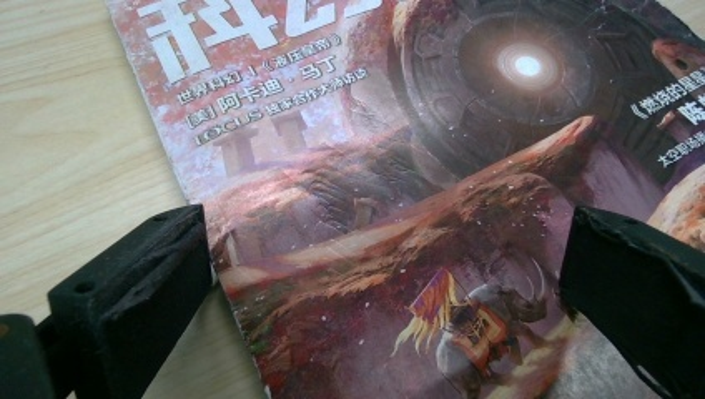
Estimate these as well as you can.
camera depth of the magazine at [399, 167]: 11.0 cm
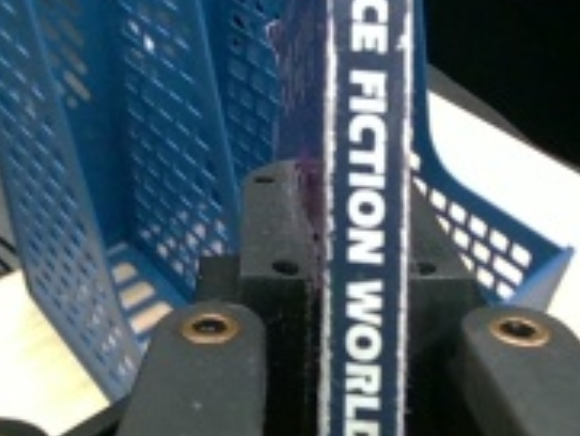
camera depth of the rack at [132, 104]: 43.3 cm
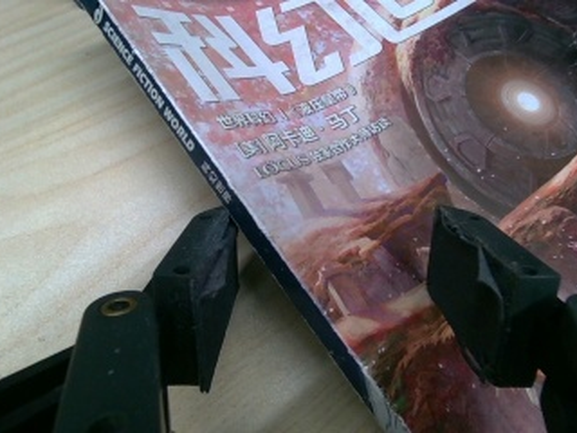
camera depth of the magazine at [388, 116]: 12.6 cm
